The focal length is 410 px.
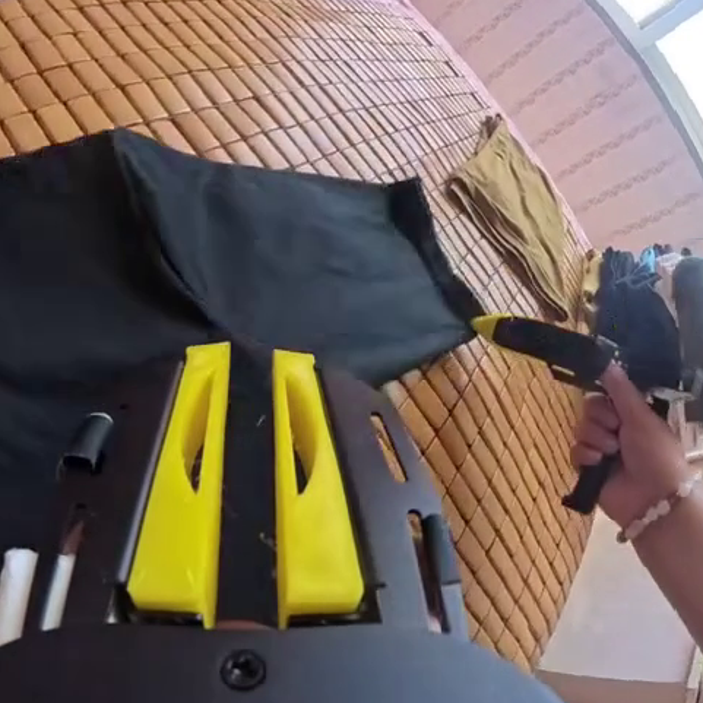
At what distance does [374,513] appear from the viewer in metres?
0.08

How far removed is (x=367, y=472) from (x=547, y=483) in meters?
0.41

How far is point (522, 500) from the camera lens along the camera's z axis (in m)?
0.38

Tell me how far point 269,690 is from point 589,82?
1.59 m

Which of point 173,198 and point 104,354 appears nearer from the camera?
point 104,354

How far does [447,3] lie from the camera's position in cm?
110.0

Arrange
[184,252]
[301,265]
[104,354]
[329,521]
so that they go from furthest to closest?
[301,265] → [184,252] → [104,354] → [329,521]

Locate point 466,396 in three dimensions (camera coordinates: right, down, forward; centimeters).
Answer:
(10.2, 3.9, 35.8)

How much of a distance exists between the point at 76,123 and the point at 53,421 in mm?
201

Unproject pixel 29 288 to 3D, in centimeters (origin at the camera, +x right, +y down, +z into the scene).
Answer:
(-16.0, -3.2, 16.3)

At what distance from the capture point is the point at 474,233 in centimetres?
46.9

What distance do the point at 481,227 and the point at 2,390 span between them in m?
0.49

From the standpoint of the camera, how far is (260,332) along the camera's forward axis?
0.26 m

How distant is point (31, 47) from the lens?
19.7 centimetres

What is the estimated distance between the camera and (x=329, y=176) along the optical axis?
0.34 m

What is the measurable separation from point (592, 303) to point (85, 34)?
0.74m

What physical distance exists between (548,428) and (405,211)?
0.28 metres

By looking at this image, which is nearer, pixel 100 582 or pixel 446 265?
pixel 100 582

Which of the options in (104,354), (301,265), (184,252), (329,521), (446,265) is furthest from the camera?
(446,265)

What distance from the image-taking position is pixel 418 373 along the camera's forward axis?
327 mm

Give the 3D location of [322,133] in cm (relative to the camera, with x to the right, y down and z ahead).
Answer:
(-2.1, -20.7, 36.2)

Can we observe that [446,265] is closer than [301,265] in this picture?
No

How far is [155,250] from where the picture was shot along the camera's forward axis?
0.21 meters
